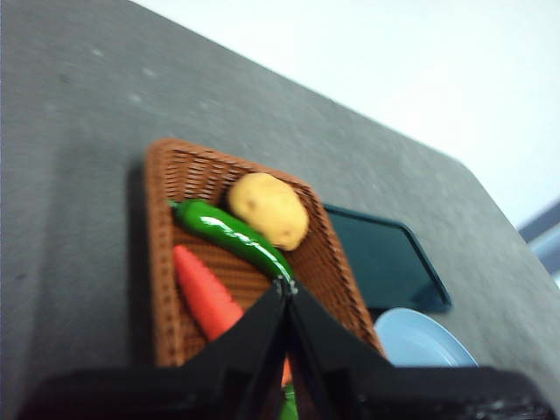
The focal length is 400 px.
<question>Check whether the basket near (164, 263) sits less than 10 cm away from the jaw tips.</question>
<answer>no</answer>
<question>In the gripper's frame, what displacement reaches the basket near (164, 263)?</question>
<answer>left 8.3 cm / down 5.6 cm / forward 13.3 cm</answer>
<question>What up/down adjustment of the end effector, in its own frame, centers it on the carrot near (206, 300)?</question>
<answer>down 9.9 cm</answer>
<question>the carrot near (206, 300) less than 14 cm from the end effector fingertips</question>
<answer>no</answer>
